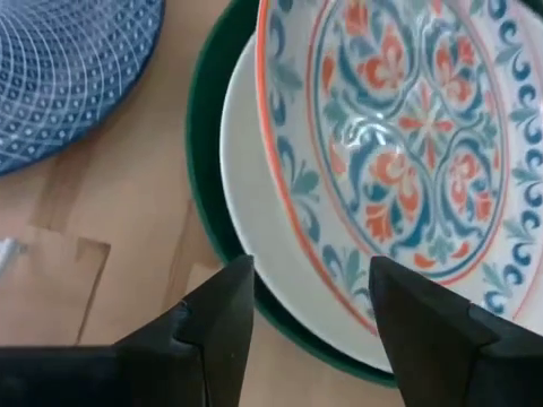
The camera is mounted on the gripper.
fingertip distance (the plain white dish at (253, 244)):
5.4 cm
